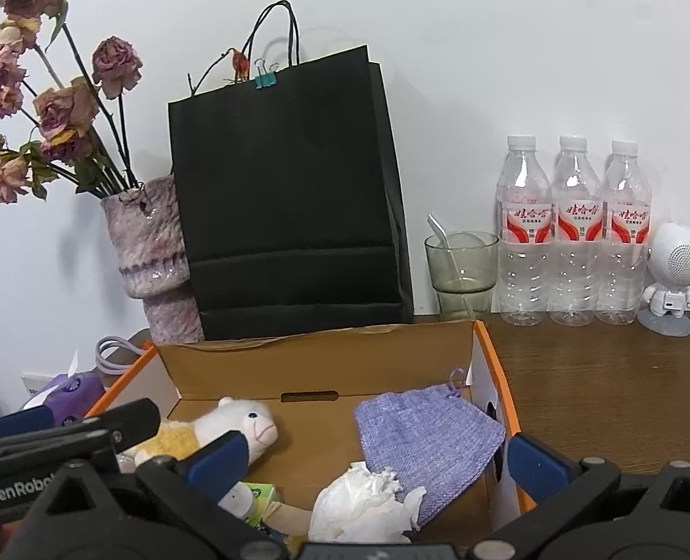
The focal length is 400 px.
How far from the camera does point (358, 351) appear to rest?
1.137 ft

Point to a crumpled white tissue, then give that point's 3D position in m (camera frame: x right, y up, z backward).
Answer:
(365, 506), at (0.009, -0.125, -0.195)

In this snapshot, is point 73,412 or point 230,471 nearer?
point 230,471

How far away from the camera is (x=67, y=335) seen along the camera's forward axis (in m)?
0.787

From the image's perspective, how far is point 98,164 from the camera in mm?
431

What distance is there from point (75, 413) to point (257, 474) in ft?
0.678

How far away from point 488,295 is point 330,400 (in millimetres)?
215

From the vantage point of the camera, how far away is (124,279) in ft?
1.620

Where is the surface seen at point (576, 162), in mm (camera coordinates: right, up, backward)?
(253, 142, -379)

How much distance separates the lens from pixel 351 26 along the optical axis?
423 mm

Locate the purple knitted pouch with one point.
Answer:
[426,442]

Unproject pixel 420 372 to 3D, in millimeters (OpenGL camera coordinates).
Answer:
(67, -82, -342)

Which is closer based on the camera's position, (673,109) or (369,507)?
(369,507)

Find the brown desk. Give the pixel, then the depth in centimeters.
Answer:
(645,394), 28.1 centimeters

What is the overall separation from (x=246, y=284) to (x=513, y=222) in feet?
1.010

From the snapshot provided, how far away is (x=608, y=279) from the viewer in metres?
0.395

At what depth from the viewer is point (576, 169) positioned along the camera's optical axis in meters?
0.381

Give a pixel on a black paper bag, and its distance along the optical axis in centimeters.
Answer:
(292, 196), 40.6 centimeters

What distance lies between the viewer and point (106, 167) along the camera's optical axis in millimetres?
427

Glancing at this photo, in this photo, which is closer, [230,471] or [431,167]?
[230,471]

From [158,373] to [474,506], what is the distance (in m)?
0.328

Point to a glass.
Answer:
(461, 277)
